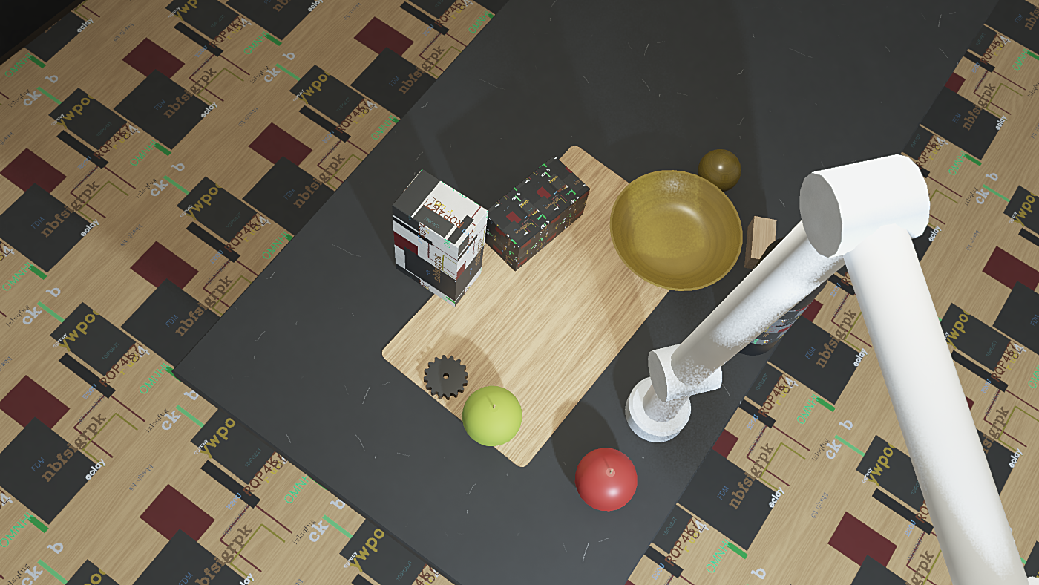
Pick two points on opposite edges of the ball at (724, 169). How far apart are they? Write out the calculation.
Physical span ≈ 5.4 cm
Endpoints: (703, 156), (738, 179)
Span in the image = √((738 − 703)² + (179 − 156)²) = 42 px
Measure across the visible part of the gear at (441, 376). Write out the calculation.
Physical span ≈ 4.8 cm
Endpoints: (425, 375), (465, 379)
Span in the image = √((465 − 425)² + (379 − 375)²) = 40 px
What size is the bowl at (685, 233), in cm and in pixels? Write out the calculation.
Physical span ≈ 17.1 cm
Endpoints: (612, 212), (741, 249)
Span in the image = √((741 − 612)² + (249 − 212)²) = 134 px
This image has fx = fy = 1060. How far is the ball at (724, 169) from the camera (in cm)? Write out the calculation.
Distance from the camera = focal length × physical span ÷ span in the image = 1060 × 5.4 ÷ 42 = 136.3 cm
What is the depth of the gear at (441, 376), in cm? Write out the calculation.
Distance from the camera = focal length × physical span ÷ span in the image = 1060 × 4.8 ÷ 40 = 127.2 cm
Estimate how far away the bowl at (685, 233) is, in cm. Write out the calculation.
Distance from the camera = focal length × physical span ÷ span in the image = 1060 × 17.1 ÷ 134 = 135.3 cm
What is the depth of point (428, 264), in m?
1.258
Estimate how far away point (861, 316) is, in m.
2.058
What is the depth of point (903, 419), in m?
0.680
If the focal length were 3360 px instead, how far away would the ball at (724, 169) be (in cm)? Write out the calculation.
Distance from the camera = focal length × physical span ÷ span in the image = 3360 × 5.4 ÷ 42 = 432.0 cm
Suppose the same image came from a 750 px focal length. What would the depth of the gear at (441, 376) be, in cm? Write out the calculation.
Distance from the camera = focal length × physical span ÷ span in the image = 750 × 4.8 ÷ 40 = 90.0 cm
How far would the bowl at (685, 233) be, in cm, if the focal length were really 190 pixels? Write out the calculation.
Distance from the camera = focal length × physical span ÷ span in the image = 190 × 17.1 ÷ 134 = 24.2 cm
